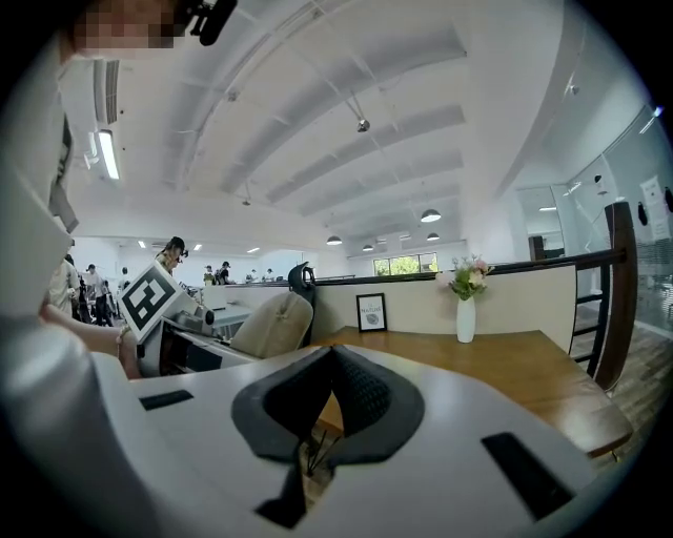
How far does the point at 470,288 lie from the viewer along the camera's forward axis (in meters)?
0.461

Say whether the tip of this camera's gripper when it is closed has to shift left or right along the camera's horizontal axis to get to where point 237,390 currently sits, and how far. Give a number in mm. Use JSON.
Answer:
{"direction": "left", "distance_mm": 31}

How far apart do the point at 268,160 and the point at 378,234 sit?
14.849 feet

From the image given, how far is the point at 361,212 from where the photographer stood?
5.505m

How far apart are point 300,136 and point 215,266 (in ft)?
13.779

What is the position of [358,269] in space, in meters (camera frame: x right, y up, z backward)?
(0.820, -0.138, -5.691)

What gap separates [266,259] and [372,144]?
4.495 metres

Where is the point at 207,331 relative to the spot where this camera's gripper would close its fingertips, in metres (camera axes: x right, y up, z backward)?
(-0.149, -0.028, -0.049)

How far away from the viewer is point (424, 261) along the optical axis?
207.27 inches

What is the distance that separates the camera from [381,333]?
0.764m

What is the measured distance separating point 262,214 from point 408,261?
5193 millimetres

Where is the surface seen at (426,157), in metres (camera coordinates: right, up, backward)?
(2.175, 2.601, -3.052)

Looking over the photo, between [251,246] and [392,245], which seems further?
[392,245]

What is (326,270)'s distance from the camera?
561.2cm

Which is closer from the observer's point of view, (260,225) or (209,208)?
(209,208)

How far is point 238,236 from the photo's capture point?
406.5cm

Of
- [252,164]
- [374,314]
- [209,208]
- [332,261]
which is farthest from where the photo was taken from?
[332,261]

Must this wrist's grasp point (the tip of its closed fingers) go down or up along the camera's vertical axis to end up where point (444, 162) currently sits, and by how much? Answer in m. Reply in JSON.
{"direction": "up", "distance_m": 2.674}

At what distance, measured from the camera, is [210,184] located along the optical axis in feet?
10.281

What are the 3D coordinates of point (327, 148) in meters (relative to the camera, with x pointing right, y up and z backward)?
(-0.167, 2.523, -2.964)

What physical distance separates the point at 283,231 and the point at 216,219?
2.056 metres

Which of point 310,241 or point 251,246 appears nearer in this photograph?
point 251,246

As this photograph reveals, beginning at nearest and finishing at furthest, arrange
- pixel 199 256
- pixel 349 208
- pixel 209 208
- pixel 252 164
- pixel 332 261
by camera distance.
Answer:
pixel 252 164 < pixel 209 208 < pixel 199 256 < pixel 349 208 < pixel 332 261

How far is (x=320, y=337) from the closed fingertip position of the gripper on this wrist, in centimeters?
105.2

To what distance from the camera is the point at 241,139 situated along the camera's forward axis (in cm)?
221.6

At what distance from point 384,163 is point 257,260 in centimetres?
465.4

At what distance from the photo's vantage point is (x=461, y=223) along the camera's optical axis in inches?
183.37
